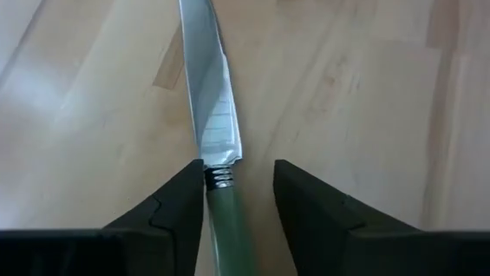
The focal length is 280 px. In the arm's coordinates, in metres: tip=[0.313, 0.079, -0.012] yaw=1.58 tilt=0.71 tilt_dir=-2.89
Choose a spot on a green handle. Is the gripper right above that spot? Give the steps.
Green handle: at (234, 257)
Where the gripper would land: (242, 173)
Gap right in the picture: about -0.003 m
Gap up in the picture: about -0.031 m
Picture right, in the arm's axes = (cos(yaw), sin(yaw)) = (cos(1.58), sin(1.58)) = (-0.009, 1.000)
Picture up, in the arm's axes = (-sin(yaw), cos(yaw)) = (-1.000, -0.009)
Move = gap right * picture right + gap up * picture up = -0.003 * (-0.009, 1.000) + (-0.031) * (-1.000, -0.009) = (0.031, -0.003) m
Goal = tip + move = (0.313, 0.079) + (0.031, -0.003) = (0.344, 0.076) m
Distance to move = sqrt(0.031^2 + (-0.003)^2) = 0.031 m
Lined up (within 0.02 m)? 0.031 >= 0.02, so no
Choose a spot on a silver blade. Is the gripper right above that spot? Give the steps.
Silver blade: at (207, 73)
Where the gripper would land: (242, 173)
Gap right in the picture: about -0.013 m
Gap up in the picture: about 0.043 m
Picture right, in the arm's axes = (cos(yaw), sin(yaw)) = (cos(1.58), sin(1.58)) = (-0.009, 1.000)
Picture up, in the arm's axes = (-sin(yaw), cos(yaw)) = (-1.000, -0.009)
Move = gap right * picture right + gap up * picture up = -0.013 * (-0.009, 1.000) + 0.043 * (-1.000, -0.009) = (-0.043, -0.013) m
Goal = tip + move = (0.313, 0.079) + (-0.043, -0.013) = (0.270, 0.066) m
Distance to move = sqrt((-0.043)^2 + (-0.013)^2) = 0.045 m
Lined up (within 0.02 m)? 0.045 >= 0.02, so no
